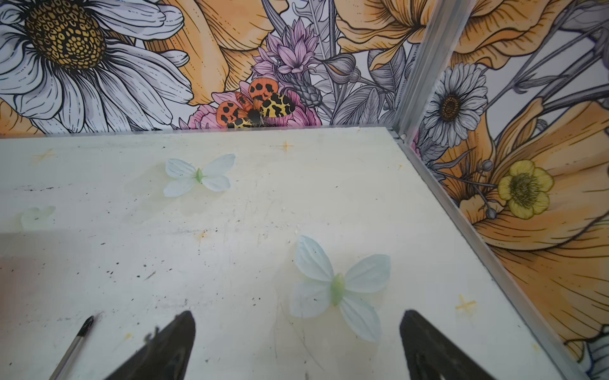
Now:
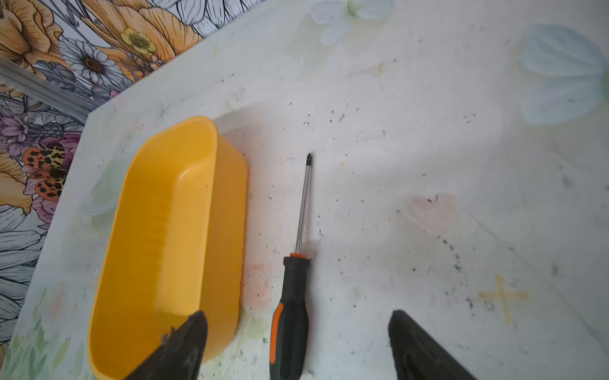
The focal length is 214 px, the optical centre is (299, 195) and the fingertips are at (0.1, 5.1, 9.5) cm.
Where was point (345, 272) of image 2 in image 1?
out of view
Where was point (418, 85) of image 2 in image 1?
[227, 258]
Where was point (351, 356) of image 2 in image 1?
out of view
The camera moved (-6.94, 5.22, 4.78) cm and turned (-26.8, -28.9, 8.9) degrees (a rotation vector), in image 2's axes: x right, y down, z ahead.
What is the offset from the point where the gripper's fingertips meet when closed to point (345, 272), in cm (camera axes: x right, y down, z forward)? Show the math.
Same point in image 1: out of view, so can't triangulate
Depth by eye ≈ 18.9 cm
Right of the camera ≈ 4.0 cm
Down from the camera ≈ 6.4 cm
From the fingertips = (right, down, depth) - fingertips = (4.0, 6.4, 18.9) - (0.1, 5.1, 9.5) = (3.9, 1.3, 9.4) cm
Between the fingers? no
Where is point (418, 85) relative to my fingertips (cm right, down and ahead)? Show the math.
Same point in image 1: (227, 258)
Lens distortion: small
Corrected for the turn = (227, 258) rotated by (26.8, 28.9, -8.9) degrees = (342, 155)
Disparity in x = 342 - 418 = -76 px
Pixels from centre = 342 - 299 = 43 px
Depth = (focal length * move right - pixels from centre * move ahead) / disparity = (214 * (-6.94) - 43 * 4.78) / (-76) = (-1485.16 - 205.54) / (-76) = -1690.7 / (-76) = 22.2 cm
Right of the camera ≈ 12.4 cm
Down from the camera ≈ -10.7 cm
From the fingertips = (right, down, depth) - fingertips = (12.4, -10.7, 22.2) - (0.1, 5.1, 9.5) = (12.3, -15.8, 12.7) cm
Between the fingers? no
